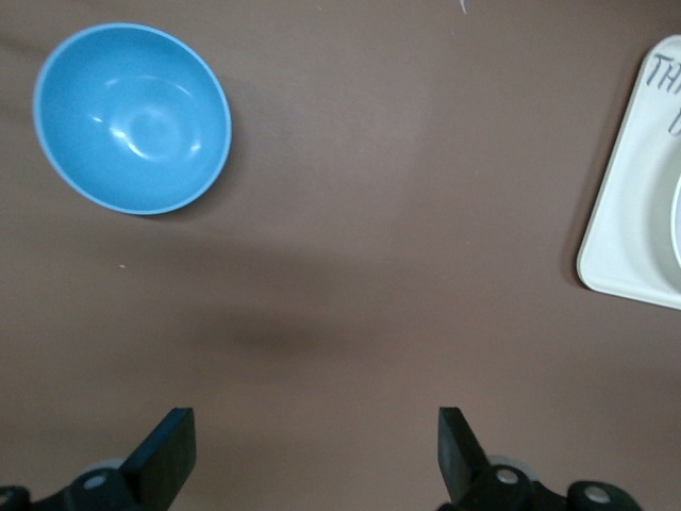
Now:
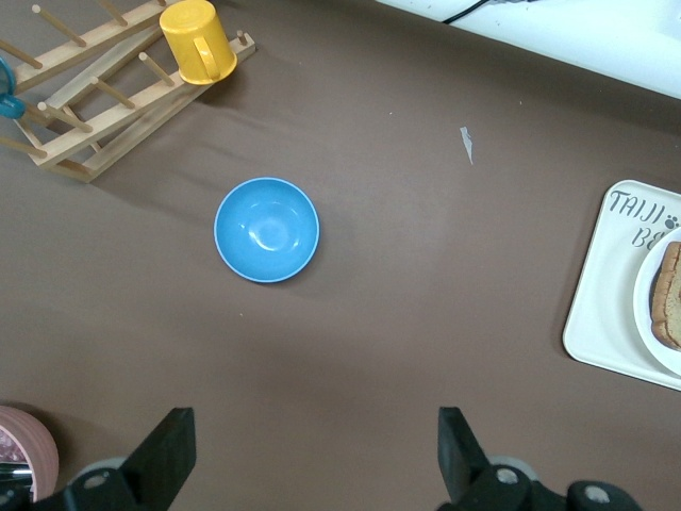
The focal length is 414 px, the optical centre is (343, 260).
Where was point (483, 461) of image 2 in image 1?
on the gripper
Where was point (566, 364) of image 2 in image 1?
[578, 296]
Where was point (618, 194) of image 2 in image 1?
[659, 59]
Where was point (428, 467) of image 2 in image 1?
[409, 442]
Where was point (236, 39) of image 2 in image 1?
out of view
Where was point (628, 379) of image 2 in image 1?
[646, 307]
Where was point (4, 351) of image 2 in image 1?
out of view
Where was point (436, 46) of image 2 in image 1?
out of view
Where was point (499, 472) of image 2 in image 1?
on the gripper
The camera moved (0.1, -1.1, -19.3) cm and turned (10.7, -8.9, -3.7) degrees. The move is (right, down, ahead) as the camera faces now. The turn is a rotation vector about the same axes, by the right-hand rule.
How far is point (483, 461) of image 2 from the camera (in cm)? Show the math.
In image 1: it moves with the camera, so can't triangulate
Estimated depth ≈ 11.5 cm
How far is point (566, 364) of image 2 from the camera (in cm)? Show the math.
In image 1: (578, 296)
Lens distortion: small
With the camera's turn undone = (578, 296) rotated by (-10.7, 8.9, 3.7) degrees = (679, 405)
Parallax in x = 679 − 566 = 113 px
Pixels from centre = 679 − 343 = 336 px
Depth = (focal length × move right − pixels from centre × move ahead) / parallax = (414 × 0.1 − 336 × (-19.3)) / 113 = (41.4 − (-6484.8)) / 113 = 6526.2 / 113 = 57.8 cm
